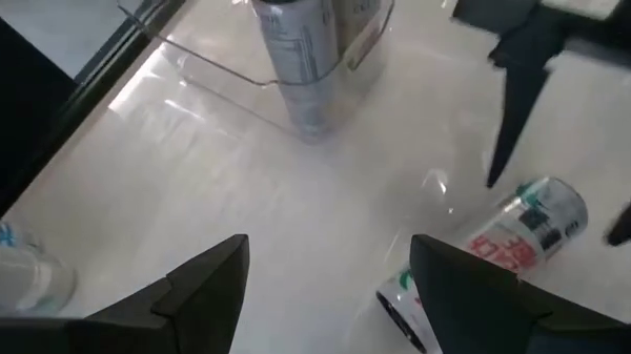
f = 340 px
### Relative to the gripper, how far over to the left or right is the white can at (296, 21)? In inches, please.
From here, 0.6 inches left.

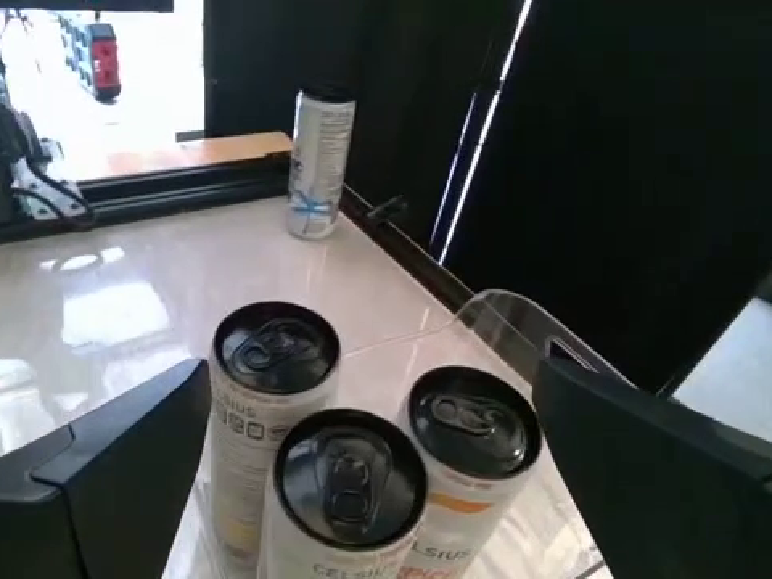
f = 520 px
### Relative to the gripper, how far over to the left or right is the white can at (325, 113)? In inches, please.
From here, 0.6 inches left.

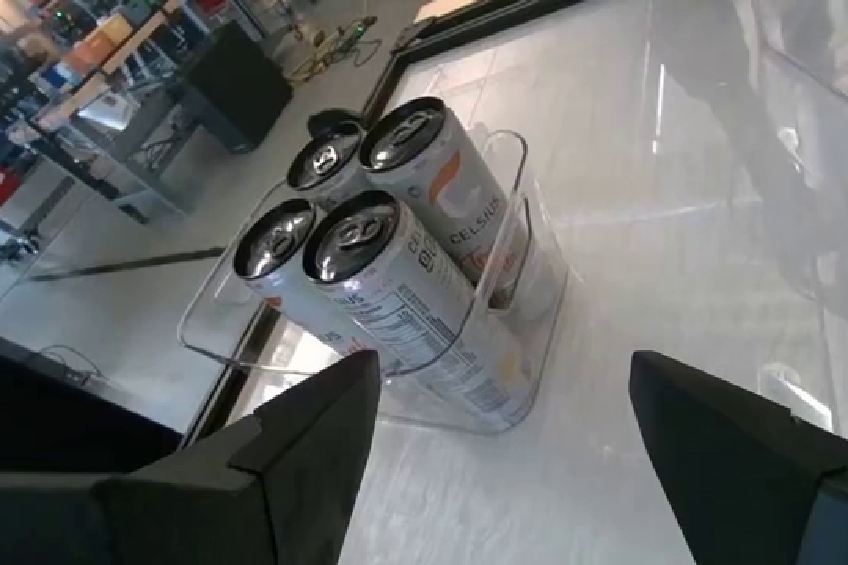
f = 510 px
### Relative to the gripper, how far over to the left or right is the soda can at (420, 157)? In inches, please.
From here, 1.3 inches left.

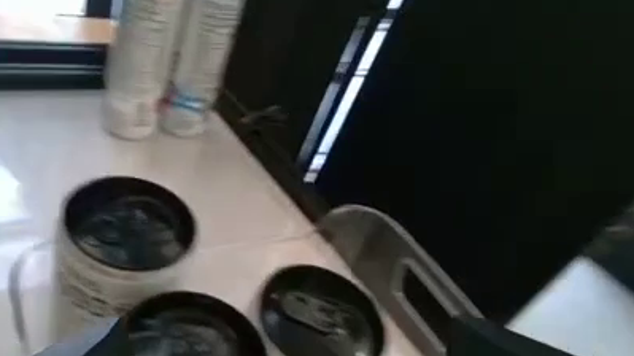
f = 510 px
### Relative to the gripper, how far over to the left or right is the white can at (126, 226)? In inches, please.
From here, 2.3 inches left.

